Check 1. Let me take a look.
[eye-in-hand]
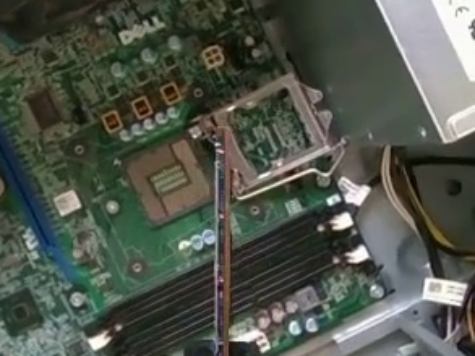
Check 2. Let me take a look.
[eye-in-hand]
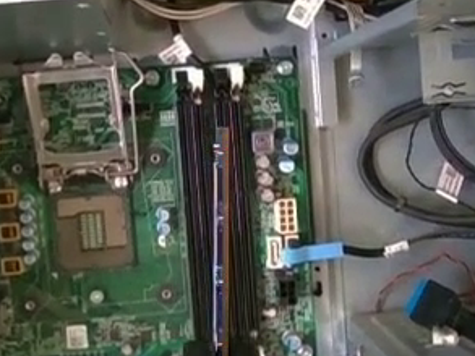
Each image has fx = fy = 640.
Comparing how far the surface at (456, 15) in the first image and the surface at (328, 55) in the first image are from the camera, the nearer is the surface at (456, 15) in the first image.
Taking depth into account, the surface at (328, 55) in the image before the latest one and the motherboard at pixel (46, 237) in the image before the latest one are 0.182 m apart.
